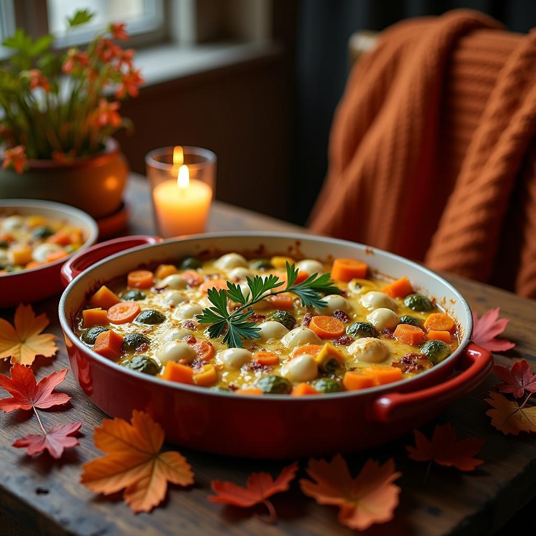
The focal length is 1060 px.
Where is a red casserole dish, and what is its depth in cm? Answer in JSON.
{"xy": [268, 412], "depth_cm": 68.7}
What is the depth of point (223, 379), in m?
0.76
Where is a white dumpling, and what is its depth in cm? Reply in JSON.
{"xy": [369, 350], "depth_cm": 77.9}
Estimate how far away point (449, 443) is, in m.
0.74
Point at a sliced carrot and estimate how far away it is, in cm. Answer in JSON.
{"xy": [348, 269], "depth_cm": 90.1}
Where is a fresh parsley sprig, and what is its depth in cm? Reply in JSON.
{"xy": [258, 293], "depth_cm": 81.9}
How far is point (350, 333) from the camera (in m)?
0.81
